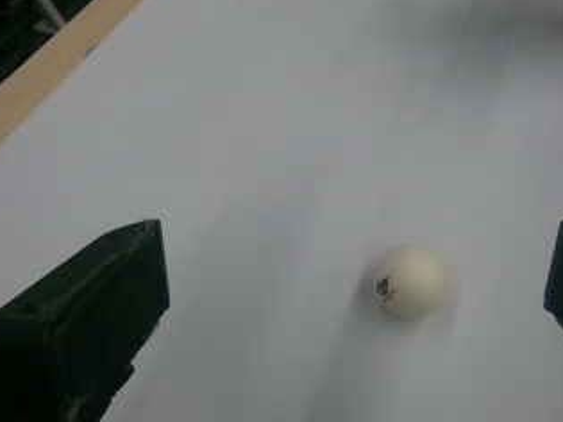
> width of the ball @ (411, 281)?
0.040 m
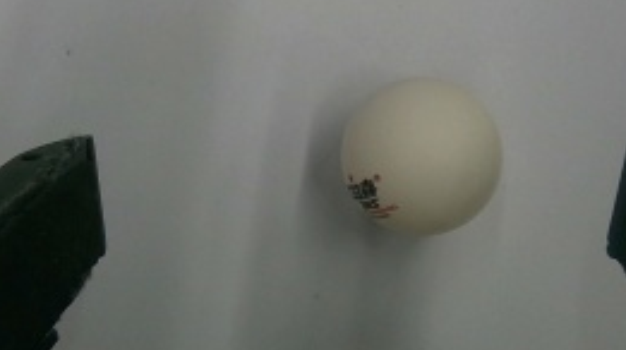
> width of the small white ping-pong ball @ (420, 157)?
0.038 m
